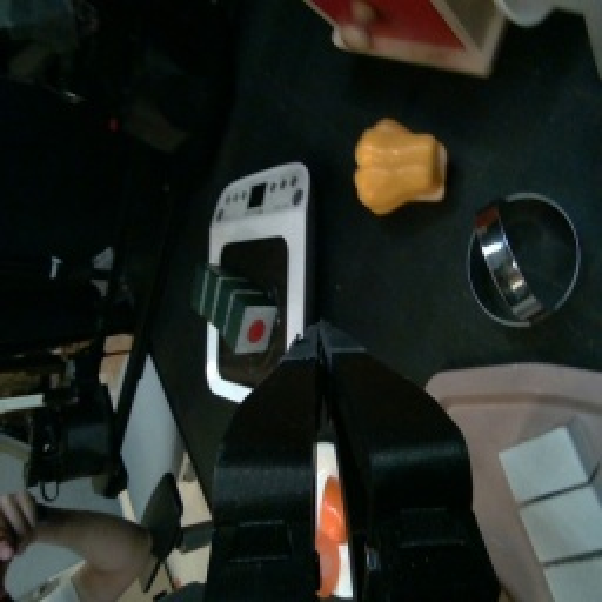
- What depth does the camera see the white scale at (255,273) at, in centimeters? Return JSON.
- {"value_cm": 38.7}
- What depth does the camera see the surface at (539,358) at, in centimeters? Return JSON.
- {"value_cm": 22.3}
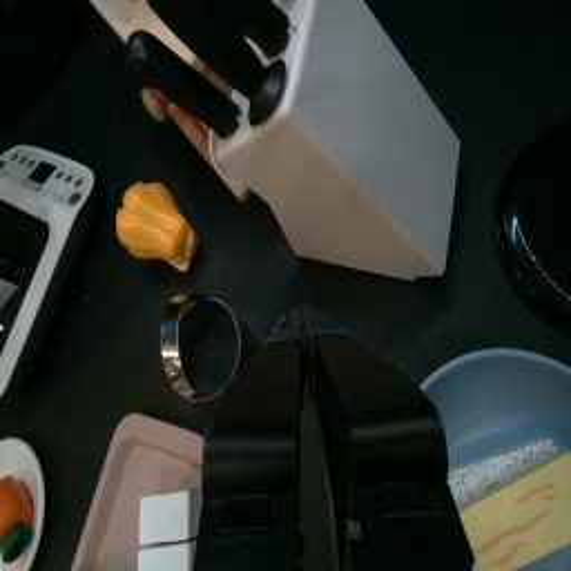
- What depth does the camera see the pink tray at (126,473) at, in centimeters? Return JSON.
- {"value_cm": 26.0}
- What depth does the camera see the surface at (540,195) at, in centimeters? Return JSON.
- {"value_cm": 21.3}
